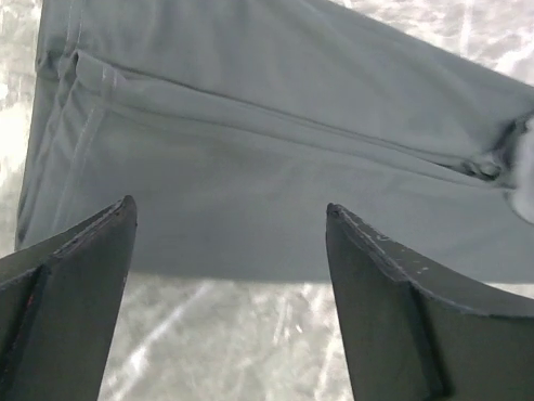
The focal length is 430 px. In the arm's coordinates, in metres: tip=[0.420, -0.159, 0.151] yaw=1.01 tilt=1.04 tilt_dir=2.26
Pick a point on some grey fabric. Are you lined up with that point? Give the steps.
Grey fabric: at (246, 103)
Going straight down, the gripper lands at: (139, 202)
Error right in the image ≈ 0.069 m
Error up in the image ≈ 0.068 m
Image right, in the arm's axes = (cos(yaw), sin(yaw)) = (cos(1.01), sin(1.01)) = (0.532, 0.847)
Image up, in the arm's axes = (-sin(yaw), cos(yaw)) = (-0.847, 0.532)
Move = error right × image right + error up × image up = 0.069 × (0.532, 0.847) + 0.068 × (-0.847, 0.532) = (-0.021, 0.095) m
Target = tip + move = (0.420, -0.159) + (-0.021, 0.095) = (0.399, -0.064) m
Length of the move = √((-0.021)² + 0.095²) = 0.097 m
Lined up (within 0.02 m)? 0.097 ≥ 0.02, so no
